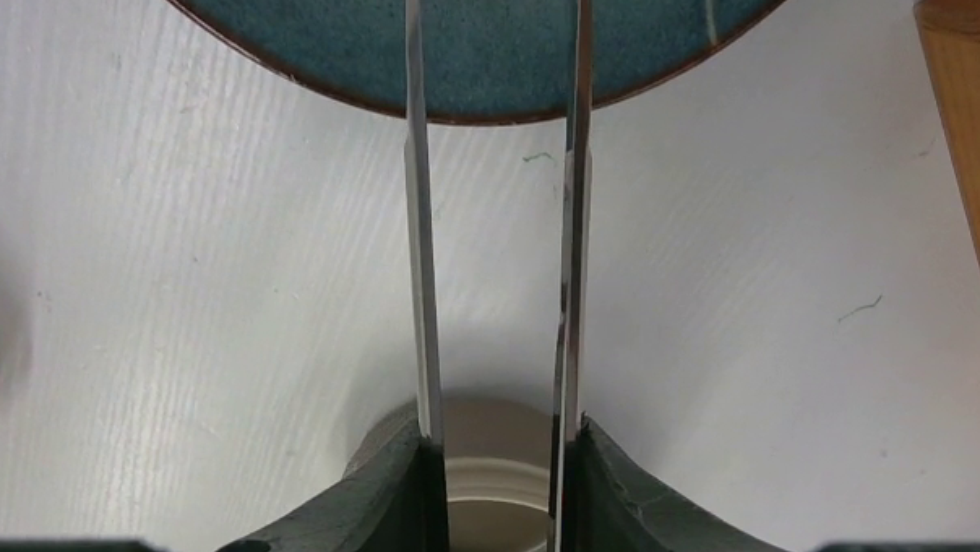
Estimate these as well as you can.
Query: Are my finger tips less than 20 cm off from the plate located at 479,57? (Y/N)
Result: Y.
